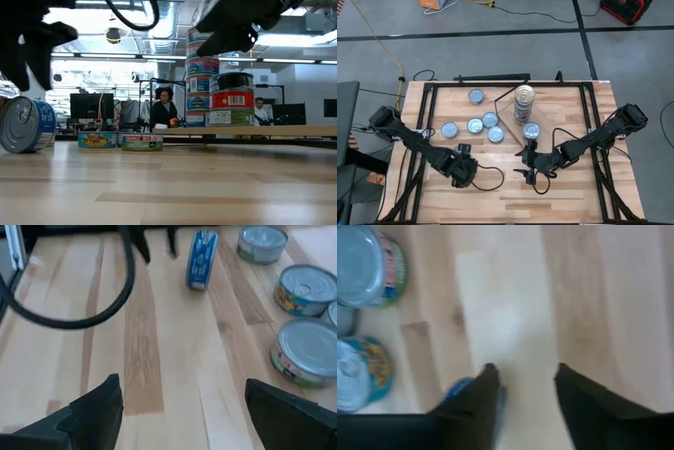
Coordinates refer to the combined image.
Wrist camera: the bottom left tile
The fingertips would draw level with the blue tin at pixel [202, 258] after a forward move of 25 centimetres.
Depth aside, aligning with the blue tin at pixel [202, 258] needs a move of 4 centimetres to the right and 6 centimetres up.
